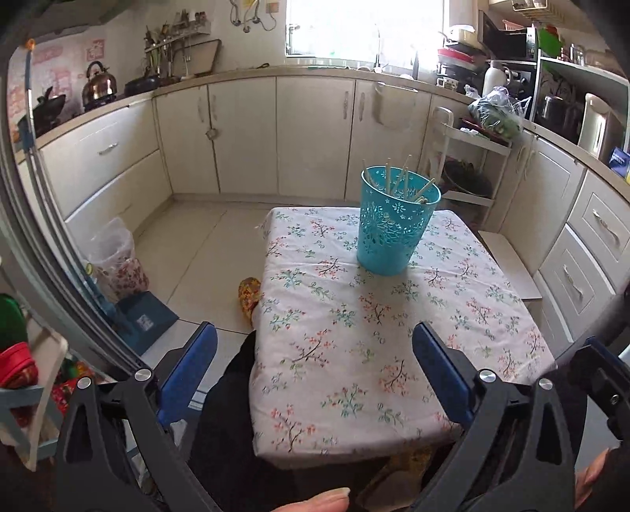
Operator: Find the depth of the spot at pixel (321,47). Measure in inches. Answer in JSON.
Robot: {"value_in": 45.6}
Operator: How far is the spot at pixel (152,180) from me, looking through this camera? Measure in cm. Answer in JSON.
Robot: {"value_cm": 114.4}
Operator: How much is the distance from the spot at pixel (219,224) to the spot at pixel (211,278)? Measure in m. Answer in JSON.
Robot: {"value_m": 0.397}
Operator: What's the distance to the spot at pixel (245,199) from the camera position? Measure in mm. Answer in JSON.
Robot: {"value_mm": 1371}
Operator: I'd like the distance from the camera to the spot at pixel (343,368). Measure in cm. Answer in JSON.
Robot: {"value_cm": 28.6}
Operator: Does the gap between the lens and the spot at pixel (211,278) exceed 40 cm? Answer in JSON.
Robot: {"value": true}
